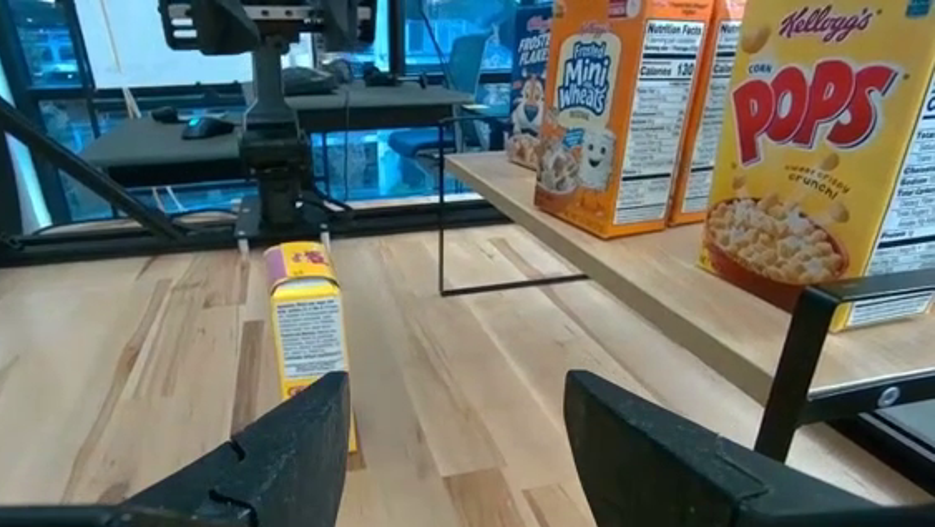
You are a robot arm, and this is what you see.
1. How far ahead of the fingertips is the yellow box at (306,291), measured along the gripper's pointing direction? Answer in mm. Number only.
185
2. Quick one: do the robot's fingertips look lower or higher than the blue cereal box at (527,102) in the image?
lower
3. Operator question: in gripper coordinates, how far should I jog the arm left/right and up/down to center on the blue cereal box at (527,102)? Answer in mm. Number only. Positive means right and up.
80, 53
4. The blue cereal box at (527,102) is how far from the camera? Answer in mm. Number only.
434
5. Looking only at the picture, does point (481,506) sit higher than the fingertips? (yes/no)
no
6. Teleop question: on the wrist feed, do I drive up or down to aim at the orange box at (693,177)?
up
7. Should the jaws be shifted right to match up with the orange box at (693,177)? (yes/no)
yes
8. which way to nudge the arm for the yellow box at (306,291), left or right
left
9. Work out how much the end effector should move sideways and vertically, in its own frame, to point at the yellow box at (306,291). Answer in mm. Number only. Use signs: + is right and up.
-71, -45
